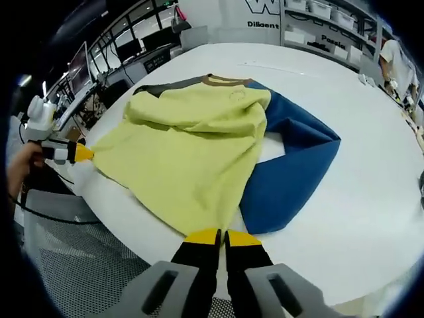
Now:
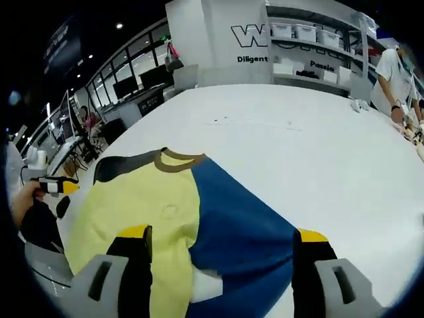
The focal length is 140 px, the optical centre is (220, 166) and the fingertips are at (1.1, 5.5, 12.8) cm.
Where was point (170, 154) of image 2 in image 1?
[217, 77]
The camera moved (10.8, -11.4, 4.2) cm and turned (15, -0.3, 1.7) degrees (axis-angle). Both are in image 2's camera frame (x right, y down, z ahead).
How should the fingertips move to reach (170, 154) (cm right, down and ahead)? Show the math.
Match in image 1: (217, 77)
Lens distortion: noticeable, but triangulation still works here
Corrected for the turn = (217, 77) rotated by (-15, 0.3, -1.7) degrees = (216, 122)
Parallax in x = 216 − 170 = 46 px
Pixels from centre = 216 − 220 = -4 px
Depth = (focal length × move right − pixels from centre × move ahead) ÷ parallax = (140 × 10.8 − (-4) × 4.2) ÷ 46 = (1512 − (-16.8)) ÷ 46 = 1528.8 ÷ 46 = 33.2 cm
Right of the camera ≈ -12.4 cm
Down from the camera ≈ -3.0 cm
From the fingertips = (right, down, depth) − fingertips = (-12.4, -3.0, 33.2) − (1.1, 5.5, 12.8) = (-13.5, -8.5, 20.4) cm
Would the fingertips close on that exact spot? no
